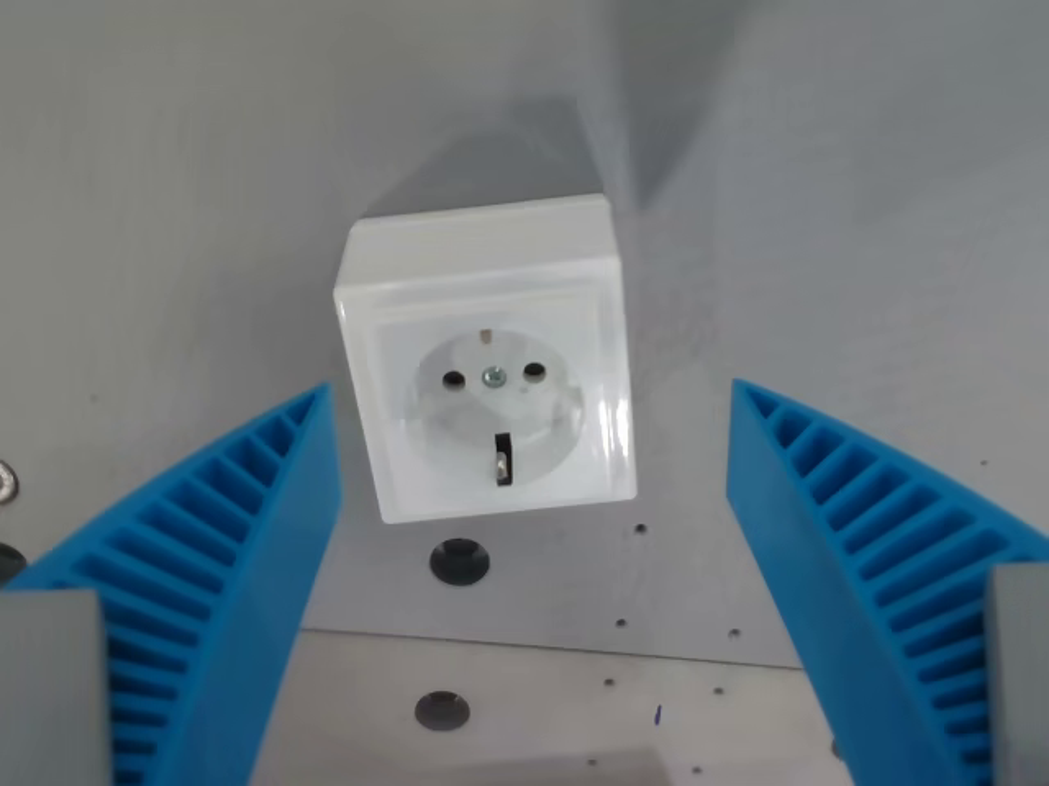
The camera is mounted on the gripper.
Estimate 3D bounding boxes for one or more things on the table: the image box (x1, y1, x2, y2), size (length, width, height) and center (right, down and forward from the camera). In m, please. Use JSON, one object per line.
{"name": "white power socket", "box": [334, 196, 636, 524], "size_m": [0.061, 0.059, 0.049], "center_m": [-0.007, -0.010, 0.237]}

